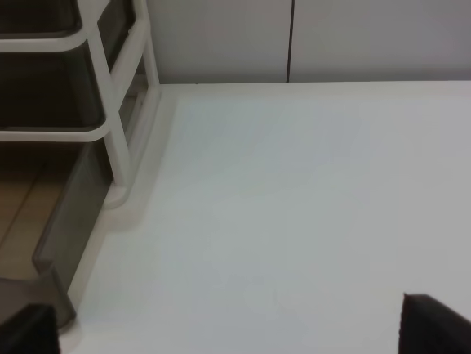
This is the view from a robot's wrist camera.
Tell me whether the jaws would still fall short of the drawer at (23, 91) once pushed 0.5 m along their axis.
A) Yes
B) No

B

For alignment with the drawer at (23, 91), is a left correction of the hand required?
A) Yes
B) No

A

